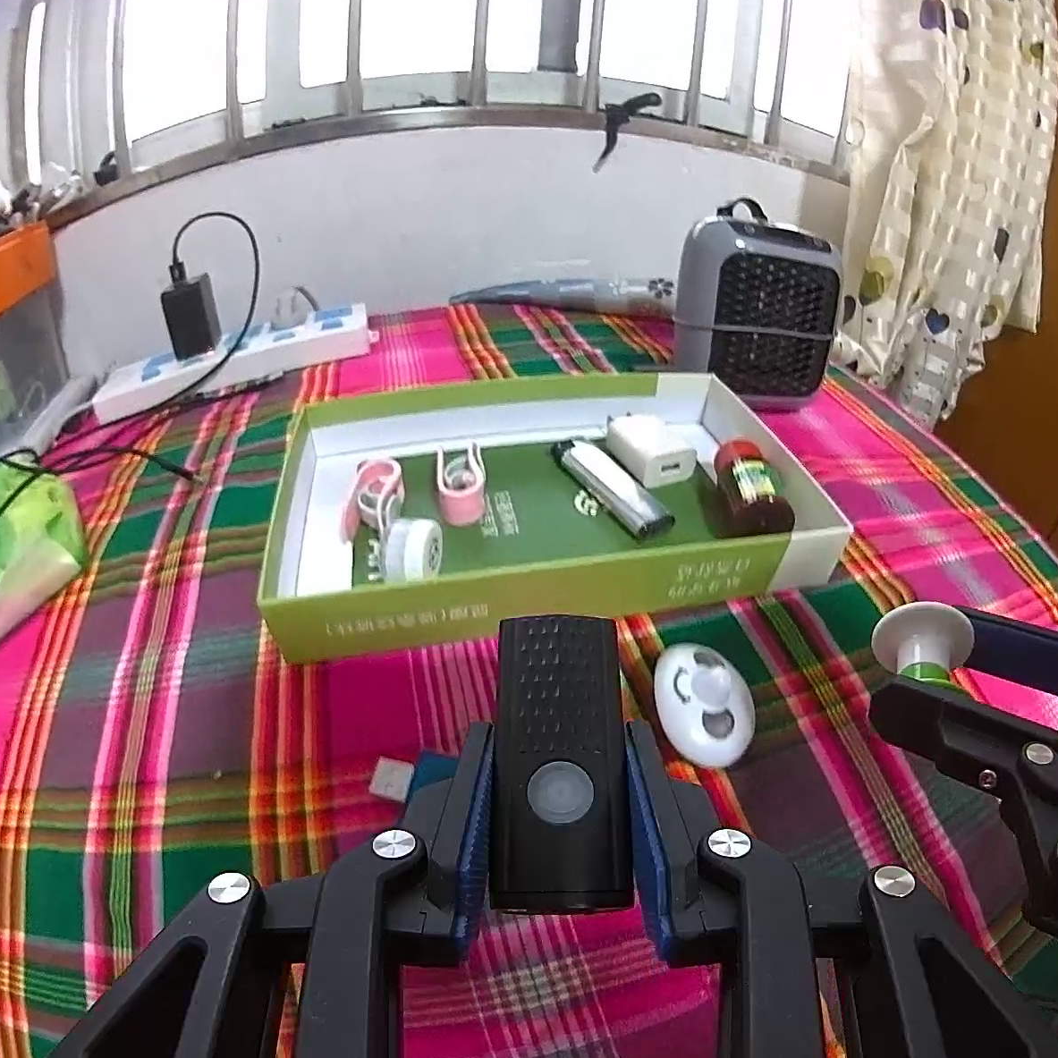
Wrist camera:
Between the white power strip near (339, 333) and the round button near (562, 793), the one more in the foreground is the round button.
